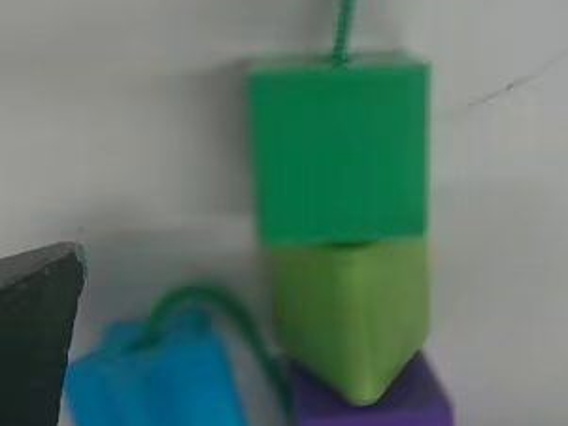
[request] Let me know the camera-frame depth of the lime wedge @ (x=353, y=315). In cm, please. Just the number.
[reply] 12.4
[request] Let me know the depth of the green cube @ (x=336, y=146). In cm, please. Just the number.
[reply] 11.4
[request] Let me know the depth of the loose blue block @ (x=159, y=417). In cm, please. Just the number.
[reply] 13.4
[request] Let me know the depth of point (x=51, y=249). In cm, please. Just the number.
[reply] 10.1
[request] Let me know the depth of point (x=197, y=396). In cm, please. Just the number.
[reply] 13.4
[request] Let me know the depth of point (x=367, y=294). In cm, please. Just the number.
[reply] 12.3
